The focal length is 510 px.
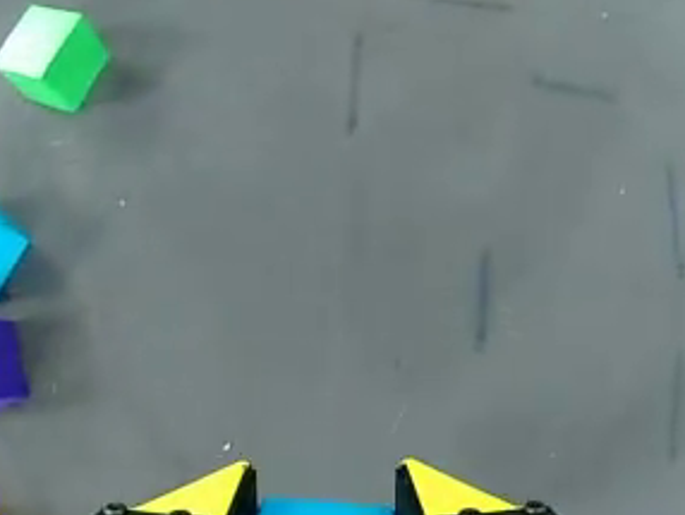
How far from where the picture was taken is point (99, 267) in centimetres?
16.3

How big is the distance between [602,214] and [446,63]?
0.264ft

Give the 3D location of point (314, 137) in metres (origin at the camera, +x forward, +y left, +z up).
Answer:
(0.173, 0.010, 0.042)

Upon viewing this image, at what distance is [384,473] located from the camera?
0.491ft

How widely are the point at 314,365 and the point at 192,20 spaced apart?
5.66 inches

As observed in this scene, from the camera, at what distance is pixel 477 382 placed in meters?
0.156

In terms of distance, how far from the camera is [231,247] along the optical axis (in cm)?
16.4

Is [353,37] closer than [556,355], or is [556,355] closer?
[556,355]

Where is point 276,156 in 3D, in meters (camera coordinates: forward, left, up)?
(0.171, 0.023, 0.035)

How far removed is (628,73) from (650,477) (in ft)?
0.531

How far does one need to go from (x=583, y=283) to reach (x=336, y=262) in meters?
0.086

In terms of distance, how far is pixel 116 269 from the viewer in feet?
0.535

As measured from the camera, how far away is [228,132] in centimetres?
17.3

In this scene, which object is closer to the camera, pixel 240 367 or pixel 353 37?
pixel 240 367

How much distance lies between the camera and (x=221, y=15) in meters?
0.185

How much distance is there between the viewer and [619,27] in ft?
0.607

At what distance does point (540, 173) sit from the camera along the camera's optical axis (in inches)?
6.70

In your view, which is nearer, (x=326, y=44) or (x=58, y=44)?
(x=58, y=44)

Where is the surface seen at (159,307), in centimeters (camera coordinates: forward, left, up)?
(16.0, 6.1, -1.6)

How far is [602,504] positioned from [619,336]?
6.0 centimetres
